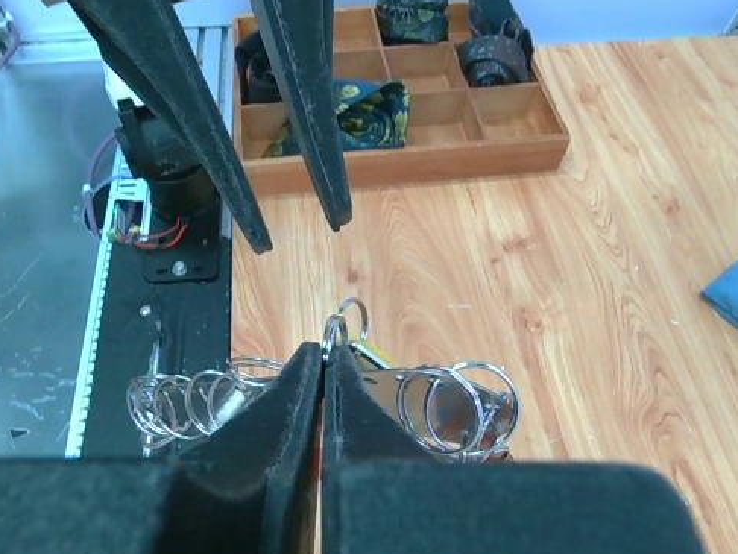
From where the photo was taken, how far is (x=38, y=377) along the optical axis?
0.50 meters

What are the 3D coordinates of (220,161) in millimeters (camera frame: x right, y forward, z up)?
(-33, 130, 26)

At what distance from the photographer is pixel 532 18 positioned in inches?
32.25

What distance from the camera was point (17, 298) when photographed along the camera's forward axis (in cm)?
54.1

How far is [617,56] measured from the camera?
30.79 inches

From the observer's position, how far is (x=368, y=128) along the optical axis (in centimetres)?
63.5

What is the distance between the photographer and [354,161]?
1.975ft

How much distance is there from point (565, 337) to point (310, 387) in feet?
1.55

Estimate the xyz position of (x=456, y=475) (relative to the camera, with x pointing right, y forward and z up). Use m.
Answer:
(0.005, 0.033, -0.011)

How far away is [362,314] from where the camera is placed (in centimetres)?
53.7

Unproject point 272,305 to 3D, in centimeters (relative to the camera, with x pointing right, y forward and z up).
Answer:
(-9.0, 55.0, -2.7)

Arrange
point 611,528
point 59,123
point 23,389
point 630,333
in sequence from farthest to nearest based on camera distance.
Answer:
point 59,123 → point 630,333 → point 23,389 → point 611,528

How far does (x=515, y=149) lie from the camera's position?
24.66 inches

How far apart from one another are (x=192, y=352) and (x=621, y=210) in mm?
460

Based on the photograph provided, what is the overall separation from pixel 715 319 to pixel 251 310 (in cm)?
43.5

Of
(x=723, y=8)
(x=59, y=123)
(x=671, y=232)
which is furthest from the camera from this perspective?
(x=723, y=8)

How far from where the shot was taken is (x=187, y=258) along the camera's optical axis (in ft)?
1.86

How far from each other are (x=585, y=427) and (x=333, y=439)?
1.513 feet

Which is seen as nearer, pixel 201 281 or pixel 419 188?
pixel 201 281

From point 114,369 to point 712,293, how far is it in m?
0.55

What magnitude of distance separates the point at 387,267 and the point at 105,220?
29.5 cm

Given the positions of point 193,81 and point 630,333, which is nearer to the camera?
point 193,81

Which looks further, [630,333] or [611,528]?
[630,333]
